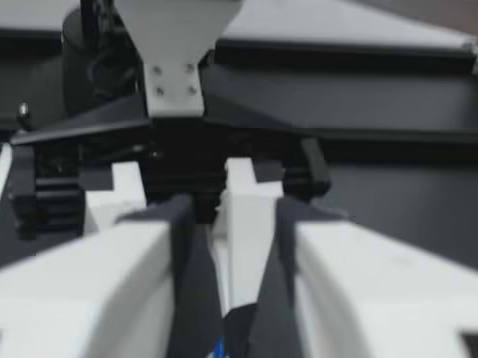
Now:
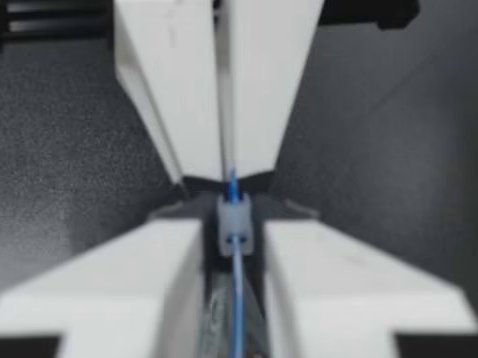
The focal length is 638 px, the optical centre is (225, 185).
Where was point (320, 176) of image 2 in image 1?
out of view
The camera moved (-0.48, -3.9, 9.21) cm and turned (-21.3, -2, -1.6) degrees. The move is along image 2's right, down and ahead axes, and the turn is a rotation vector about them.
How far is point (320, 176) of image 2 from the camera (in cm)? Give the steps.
Same point in image 1: out of view, so can't triangulate
Depth ≈ 33.2 cm
